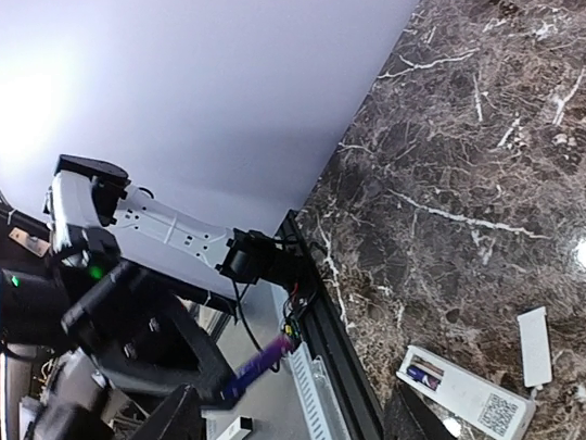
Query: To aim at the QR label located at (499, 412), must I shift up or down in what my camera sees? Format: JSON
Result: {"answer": "down"}
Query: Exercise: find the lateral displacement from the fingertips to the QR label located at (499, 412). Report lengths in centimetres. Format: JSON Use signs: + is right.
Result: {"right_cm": 15.4}
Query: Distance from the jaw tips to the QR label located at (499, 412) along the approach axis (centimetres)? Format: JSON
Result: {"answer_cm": 7.5}
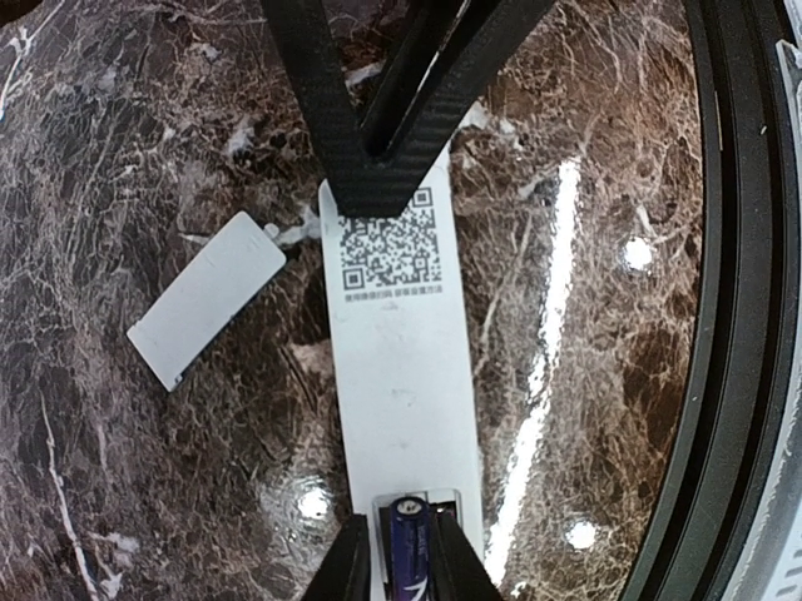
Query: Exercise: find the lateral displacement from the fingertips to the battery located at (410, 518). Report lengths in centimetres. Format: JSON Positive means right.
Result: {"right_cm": 0.3}
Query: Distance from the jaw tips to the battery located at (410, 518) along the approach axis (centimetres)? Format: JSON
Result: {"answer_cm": 0.7}
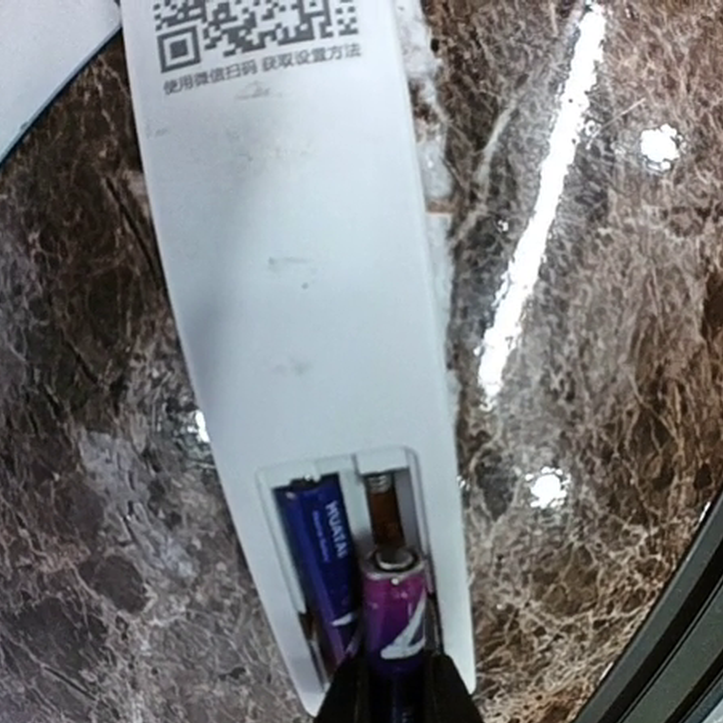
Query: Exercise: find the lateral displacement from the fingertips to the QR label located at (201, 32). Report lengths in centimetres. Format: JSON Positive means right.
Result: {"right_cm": -2.5}
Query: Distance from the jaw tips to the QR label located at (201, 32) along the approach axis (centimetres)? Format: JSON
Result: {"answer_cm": 0.6}
